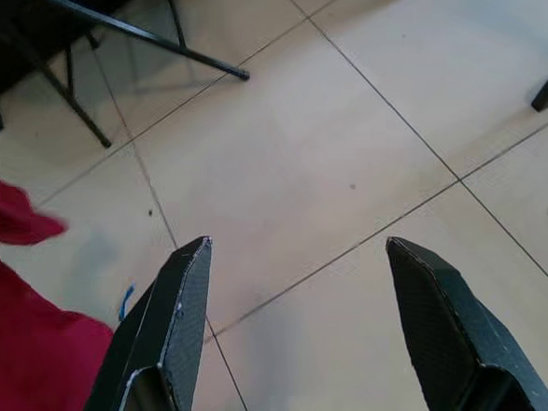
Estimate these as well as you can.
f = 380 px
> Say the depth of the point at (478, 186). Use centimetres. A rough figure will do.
74
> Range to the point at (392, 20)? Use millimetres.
921
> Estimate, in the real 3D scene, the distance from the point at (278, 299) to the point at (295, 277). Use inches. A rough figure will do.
2
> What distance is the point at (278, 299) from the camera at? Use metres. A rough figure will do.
0.78
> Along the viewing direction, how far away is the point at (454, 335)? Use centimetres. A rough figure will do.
8
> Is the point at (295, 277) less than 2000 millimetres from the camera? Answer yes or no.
yes
